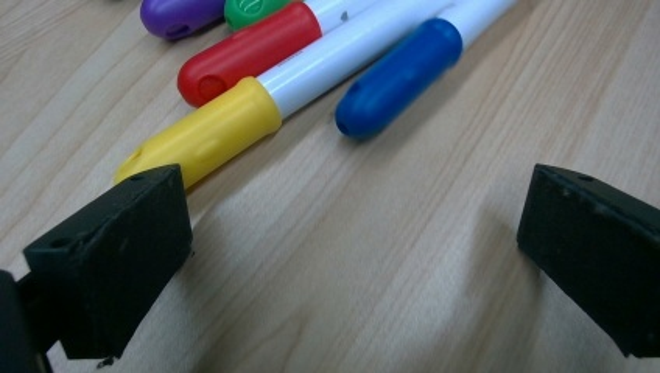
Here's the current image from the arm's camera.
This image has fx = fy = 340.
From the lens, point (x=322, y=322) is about 8.7 centimeters away.
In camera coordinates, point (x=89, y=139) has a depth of 10.6 centimeters.
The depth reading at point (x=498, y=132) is 10.8 centimeters.
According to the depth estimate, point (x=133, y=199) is 6.4 centimeters from the camera.
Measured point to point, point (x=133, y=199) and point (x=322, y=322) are 5.3 centimeters apart.
